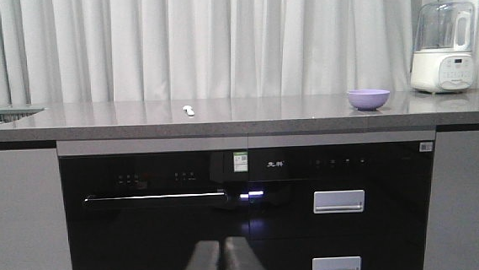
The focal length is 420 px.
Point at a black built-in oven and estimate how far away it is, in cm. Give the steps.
Position in the image: (330, 215)
Endpoints: (70, 242), (425, 227)
Apparent size = √((425 − 70)² + (242 − 227)²) = 355 px
Actual size ≈ 116.2 cm
Distance = focal length × actual size / apparent size = 420 × 116.2 / 355 = 137.5 cm
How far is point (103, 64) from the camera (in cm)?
185.7
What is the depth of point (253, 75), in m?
1.87
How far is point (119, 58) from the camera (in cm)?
182.4
